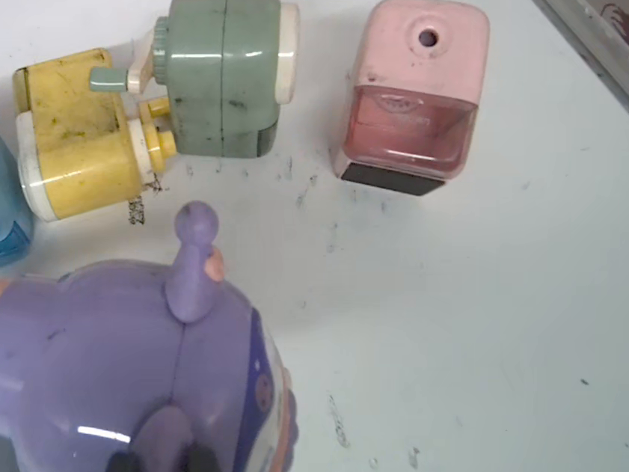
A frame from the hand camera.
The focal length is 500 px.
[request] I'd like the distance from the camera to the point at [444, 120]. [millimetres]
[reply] 255 mm from the camera.
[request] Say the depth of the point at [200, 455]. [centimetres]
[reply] About 9.0 cm from the camera.
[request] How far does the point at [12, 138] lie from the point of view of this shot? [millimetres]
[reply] 286 mm.
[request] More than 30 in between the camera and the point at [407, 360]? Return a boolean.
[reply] False
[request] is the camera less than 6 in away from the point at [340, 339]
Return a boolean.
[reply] False
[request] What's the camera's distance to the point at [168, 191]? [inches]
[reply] 11.3 in or so.
